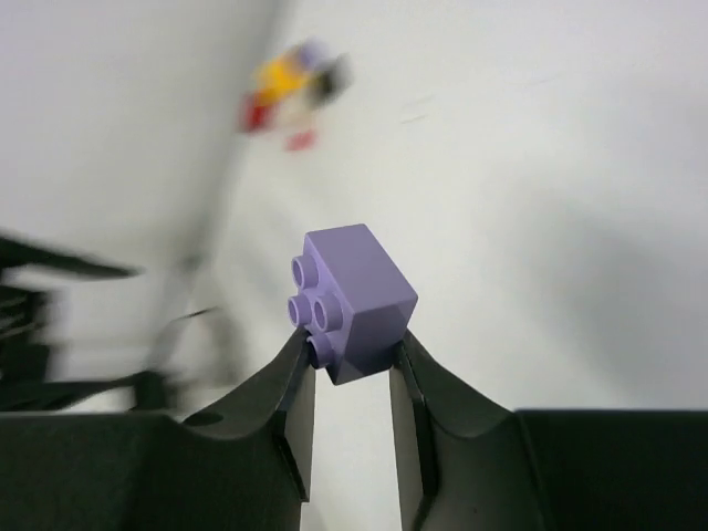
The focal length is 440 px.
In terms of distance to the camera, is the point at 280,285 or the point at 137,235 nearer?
the point at 280,285

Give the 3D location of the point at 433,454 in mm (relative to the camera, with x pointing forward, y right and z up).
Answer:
(61, 10, -26)

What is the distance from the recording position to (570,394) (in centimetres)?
31.0

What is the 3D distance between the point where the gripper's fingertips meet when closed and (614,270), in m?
0.229

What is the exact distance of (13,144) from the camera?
66.2 centimetres

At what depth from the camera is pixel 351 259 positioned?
119 mm

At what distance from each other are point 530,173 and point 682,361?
0.165 meters

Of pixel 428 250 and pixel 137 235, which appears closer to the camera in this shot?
pixel 428 250

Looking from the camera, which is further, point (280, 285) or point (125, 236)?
point (125, 236)

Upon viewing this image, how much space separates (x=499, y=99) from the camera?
360 millimetres

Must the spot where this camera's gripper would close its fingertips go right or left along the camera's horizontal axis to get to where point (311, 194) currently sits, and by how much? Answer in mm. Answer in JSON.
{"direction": "left", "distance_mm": 58}

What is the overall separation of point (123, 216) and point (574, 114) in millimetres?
793

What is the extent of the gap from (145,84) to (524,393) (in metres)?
0.737

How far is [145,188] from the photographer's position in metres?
0.817

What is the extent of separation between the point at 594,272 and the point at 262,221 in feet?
1.397

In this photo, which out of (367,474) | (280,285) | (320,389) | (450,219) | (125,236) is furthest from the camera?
(125,236)

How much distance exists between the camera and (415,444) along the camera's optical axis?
75 mm

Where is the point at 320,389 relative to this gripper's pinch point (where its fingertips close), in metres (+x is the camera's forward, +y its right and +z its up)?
(0.350, -0.045, -0.115)

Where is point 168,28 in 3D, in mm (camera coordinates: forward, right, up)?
(688, -309, 388)

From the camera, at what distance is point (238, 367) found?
62.3 cm

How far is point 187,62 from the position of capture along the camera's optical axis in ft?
2.399

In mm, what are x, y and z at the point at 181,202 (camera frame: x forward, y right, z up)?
(860, -357, 135)

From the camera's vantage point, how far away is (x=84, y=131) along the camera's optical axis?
705 millimetres

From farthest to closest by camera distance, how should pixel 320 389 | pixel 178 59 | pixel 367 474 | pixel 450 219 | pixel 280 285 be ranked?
pixel 178 59
pixel 280 285
pixel 320 389
pixel 367 474
pixel 450 219

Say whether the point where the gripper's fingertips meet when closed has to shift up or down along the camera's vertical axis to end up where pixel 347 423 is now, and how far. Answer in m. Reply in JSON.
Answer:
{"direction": "down", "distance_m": 0.141}

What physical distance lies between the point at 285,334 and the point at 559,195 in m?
0.359

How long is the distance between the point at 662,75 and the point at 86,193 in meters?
0.835
